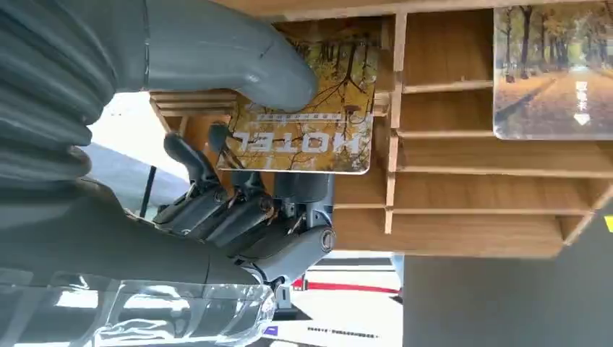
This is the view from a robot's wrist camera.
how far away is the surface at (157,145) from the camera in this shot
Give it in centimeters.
37.2 cm
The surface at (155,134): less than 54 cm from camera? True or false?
True
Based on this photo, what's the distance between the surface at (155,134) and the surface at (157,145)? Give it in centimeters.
3.5 cm
